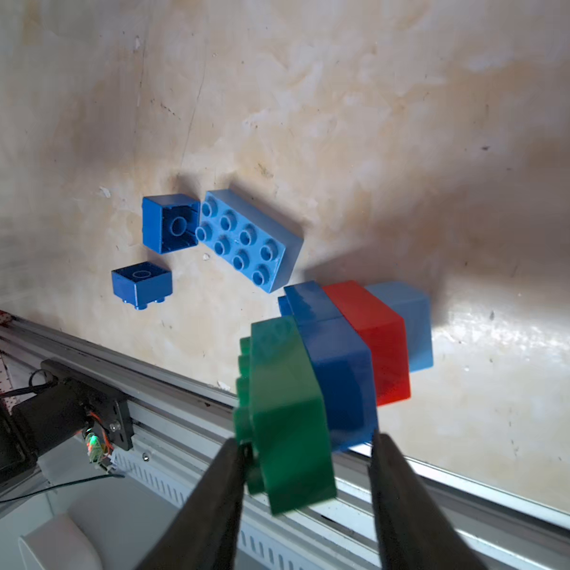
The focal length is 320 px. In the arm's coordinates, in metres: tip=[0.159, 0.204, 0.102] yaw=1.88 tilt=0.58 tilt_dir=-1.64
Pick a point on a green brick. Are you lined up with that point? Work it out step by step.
Green brick: pixel (280, 416)
Where the gripper would land: (306, 462)
Offset right in the picture ≈ -0.002 m
Offset up in the picture ≈ 0.021 m
Picture right, in the arm's axes = (cos(yaw), sin(yaw)) = (cos(1.88), sin(1.88)) = (-0.304, 0.953)
Picture up, in the arm's axes = (-sin(yaw), cos(yaw)) = (-0.953, -0.304)
Move = offset right × picture right + offset up × picture up = -0.002 × (-0.304, 0.953) + 0.021 × (-0.953, -0.304) = (-0.019, -0.008) m
Goal = tip + move = (0.159, 0.204) + (-0.019, -0.008) = (0.140, 0.196) m
Distance to move = √((-0.019)² + (-0.008)²) = 0.021 m
Lined up (within 0.02 m)? 0.021 ≥ 0.02, so no
